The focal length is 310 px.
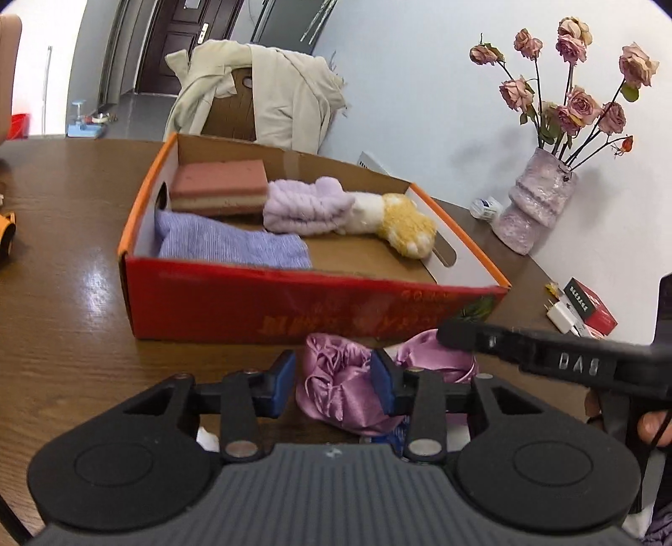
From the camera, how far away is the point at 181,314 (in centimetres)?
16.8

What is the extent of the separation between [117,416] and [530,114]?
2.437 feet

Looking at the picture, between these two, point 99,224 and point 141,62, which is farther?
point 141,62

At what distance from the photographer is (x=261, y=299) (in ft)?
0.58

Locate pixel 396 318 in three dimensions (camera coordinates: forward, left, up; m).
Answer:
(0.233, -0.046, -0.029)

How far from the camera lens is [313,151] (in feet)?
3.13

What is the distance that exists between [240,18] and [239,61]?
362.9cm

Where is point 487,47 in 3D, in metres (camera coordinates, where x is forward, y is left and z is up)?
(0.505, -0.348, 0.533)

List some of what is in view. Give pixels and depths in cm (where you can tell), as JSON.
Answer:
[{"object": "table", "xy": [63, 294]}, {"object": "crumpled purple satin cloth", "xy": [336, 391]}, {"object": "sponge", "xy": [219, 189], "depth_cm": 27.9}]

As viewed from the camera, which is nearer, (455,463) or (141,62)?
(455,463)

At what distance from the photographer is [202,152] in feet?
1.00

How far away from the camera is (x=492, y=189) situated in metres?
0.79

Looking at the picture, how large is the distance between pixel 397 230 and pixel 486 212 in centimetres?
44.3

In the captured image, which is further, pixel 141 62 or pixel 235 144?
pixel 141 62

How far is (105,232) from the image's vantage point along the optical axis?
229 millimetres

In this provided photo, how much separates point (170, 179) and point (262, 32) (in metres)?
2.71

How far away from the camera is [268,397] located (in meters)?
0.09

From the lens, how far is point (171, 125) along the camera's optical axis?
76.1cm
